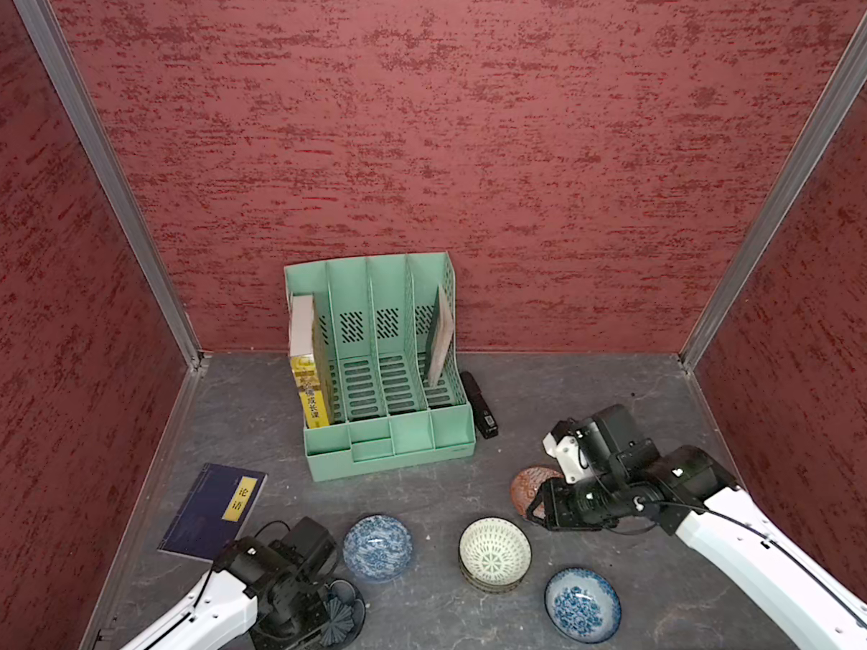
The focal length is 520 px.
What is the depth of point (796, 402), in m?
0.932
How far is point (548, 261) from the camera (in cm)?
107.0
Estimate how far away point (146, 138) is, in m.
0.883
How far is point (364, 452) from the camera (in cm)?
100.8
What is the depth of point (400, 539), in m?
0.906
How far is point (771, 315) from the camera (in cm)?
100.0
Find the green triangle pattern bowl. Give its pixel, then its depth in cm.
(494, 550), 88.4 cm
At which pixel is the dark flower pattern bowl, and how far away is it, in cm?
(344, 602), 84.4 cm
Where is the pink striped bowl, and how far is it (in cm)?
(509, 587), 82.1 cm
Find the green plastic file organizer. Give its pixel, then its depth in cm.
(374, 316), 115.4 cm
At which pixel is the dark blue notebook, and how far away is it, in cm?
(218, 508), 96.9 cm
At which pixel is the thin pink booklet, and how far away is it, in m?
(446, 320), 1.040 m
